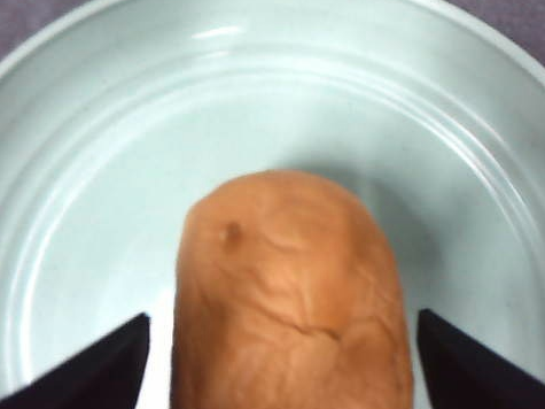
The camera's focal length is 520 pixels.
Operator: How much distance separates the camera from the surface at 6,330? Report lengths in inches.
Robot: 5.9 in
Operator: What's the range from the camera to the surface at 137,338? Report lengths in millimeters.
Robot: 113 mm
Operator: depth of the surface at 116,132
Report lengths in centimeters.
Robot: 14.9 cm
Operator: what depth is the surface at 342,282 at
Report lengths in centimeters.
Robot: 10.1 cm
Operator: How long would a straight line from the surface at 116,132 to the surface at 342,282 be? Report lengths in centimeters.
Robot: 8.4 cm
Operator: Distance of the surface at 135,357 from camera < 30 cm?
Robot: Yes
